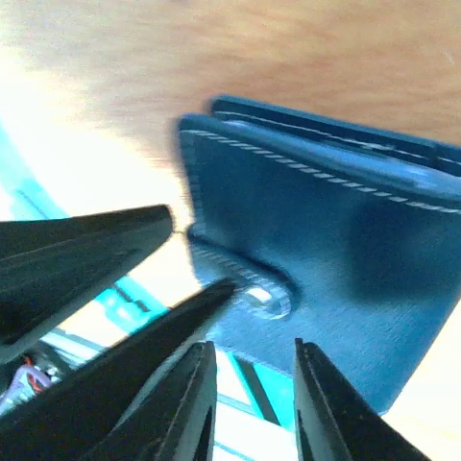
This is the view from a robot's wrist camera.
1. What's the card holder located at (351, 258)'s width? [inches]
About 2.9 inches.
